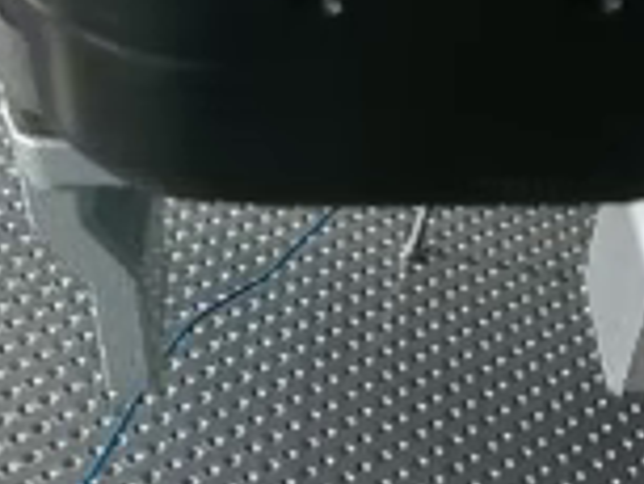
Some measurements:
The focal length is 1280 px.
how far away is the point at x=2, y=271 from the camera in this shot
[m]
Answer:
About 0.728 metres.
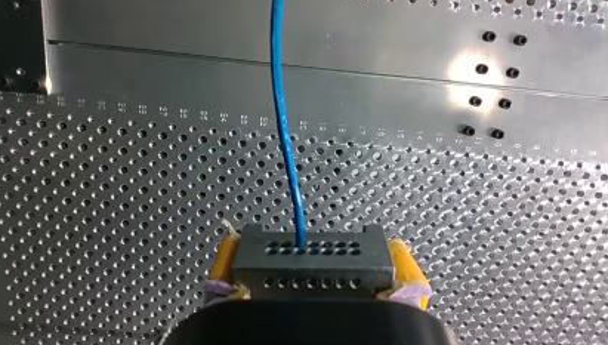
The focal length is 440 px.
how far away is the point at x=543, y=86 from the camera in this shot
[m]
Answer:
About 0.438 metres.
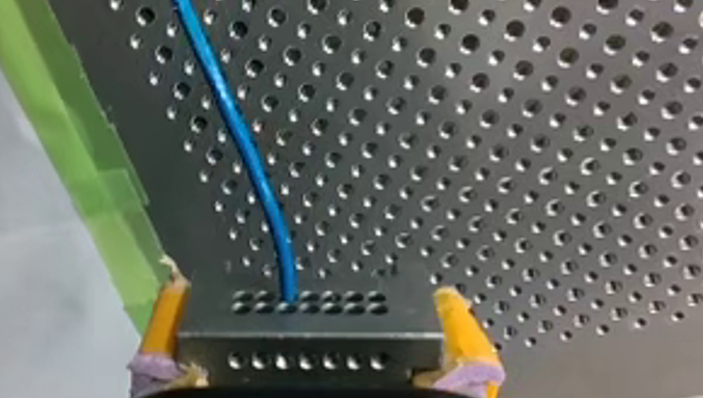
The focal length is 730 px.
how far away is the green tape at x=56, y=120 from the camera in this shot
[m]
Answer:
About 0.375 metres.
